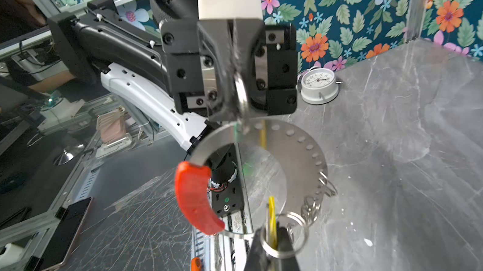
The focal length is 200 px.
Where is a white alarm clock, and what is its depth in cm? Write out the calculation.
Pixel: (319, 91)
Opposite edges: (301, 86), (338, 86)
Span in the image = 338 − 301 = 37 px
Actual span ≈ 10.7 cm
Depth = focal length × actual span / span in the image = 200 × 10.7 / 37 = 57.8 cm
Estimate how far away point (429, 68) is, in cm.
60.7
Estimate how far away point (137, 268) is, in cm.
40.9
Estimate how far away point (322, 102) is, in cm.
61.5
